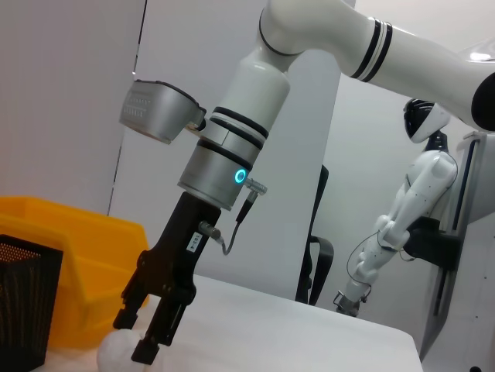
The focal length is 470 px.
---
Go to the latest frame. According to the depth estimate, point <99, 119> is 848 millimetres from the camera.
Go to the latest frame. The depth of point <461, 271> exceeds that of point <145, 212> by 938 millimetres.
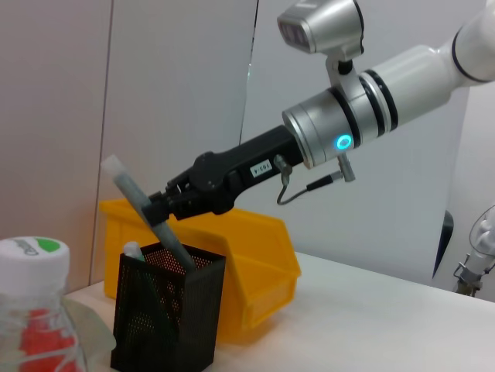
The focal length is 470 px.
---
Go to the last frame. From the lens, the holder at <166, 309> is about 403 millimetres away.
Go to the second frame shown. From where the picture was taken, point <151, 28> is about 630 millimetres away.
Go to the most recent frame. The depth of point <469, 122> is 2249 millimetres.
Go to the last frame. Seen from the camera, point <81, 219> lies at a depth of 578 millimetres.
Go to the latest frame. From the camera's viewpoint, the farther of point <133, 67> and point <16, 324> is point <133, 67>.
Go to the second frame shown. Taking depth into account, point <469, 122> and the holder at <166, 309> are 2208 millimetres apart.
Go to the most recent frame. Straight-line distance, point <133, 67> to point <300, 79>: 375 millimetres.
